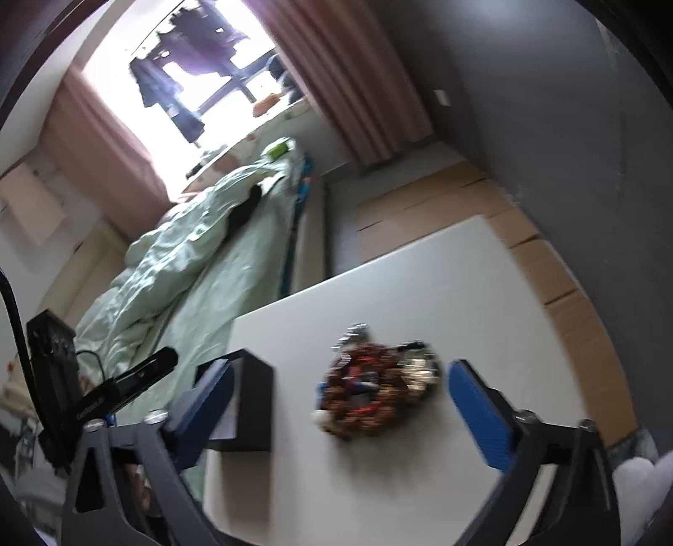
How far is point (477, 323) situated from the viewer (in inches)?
8.61

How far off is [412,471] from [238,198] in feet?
2.711

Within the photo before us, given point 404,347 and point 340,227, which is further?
point 340,227

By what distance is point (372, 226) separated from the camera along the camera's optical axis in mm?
1164

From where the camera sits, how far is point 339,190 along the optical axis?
1.586m

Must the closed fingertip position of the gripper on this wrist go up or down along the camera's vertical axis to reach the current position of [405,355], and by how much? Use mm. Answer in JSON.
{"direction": "down", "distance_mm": 28}

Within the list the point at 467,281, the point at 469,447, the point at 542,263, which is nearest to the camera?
the point at 469,447

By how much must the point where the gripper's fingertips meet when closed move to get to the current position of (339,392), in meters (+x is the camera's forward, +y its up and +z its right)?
(0.097, -0.059, -0.002)

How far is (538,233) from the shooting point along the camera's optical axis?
671 mm

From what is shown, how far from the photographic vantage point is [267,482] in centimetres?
21.7

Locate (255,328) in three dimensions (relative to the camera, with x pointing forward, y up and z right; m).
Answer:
(0.394, -0.062, -0.135)

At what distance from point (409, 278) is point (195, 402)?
0.262 meters

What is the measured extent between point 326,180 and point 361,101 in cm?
62.0

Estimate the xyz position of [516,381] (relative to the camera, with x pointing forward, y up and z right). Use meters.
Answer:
(0.167, -0.075, 0.144)

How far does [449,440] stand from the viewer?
170 mm

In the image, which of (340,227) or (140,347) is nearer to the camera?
(140,347)

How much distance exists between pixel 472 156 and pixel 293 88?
3.711 feet

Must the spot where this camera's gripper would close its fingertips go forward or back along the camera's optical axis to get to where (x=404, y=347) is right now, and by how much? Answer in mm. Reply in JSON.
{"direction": "forward", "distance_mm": 115}

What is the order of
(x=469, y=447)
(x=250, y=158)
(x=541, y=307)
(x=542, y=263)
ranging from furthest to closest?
1. (x=250, y=158)
2. (x=542, y=263)
3. (x=541, y=307)
4. (x=469, y=447)

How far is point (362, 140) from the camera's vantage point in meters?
1.338

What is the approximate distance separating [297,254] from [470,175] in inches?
34.80

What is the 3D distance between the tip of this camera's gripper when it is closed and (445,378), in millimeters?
127

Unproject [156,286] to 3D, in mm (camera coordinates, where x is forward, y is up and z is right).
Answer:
(688, 10, -594)

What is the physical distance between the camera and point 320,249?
1.015 metres

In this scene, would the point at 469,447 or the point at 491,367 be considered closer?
the point at 469,447

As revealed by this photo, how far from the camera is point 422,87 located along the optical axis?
104.5 centimetres

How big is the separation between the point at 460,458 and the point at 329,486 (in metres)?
0.121
